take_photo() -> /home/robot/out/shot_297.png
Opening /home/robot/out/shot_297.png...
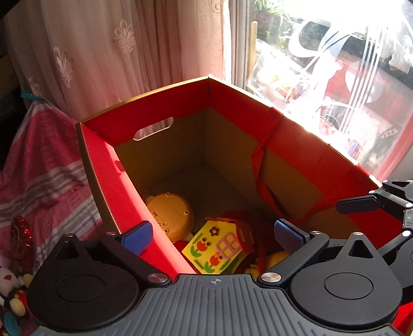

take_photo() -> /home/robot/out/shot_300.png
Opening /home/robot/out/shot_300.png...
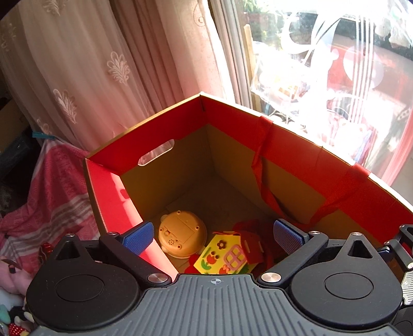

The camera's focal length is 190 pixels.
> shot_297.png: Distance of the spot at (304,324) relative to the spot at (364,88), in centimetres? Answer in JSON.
{"value_cm": 60.1}
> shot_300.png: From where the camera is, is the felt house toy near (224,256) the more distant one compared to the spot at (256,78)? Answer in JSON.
{"value": false}
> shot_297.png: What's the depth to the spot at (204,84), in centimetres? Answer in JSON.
{"value_cm": 33.8}
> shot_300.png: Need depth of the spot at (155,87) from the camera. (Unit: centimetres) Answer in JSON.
{"value_cm": 55.9}
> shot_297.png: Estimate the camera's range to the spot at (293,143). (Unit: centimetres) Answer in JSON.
{"value_cm": 26.7}
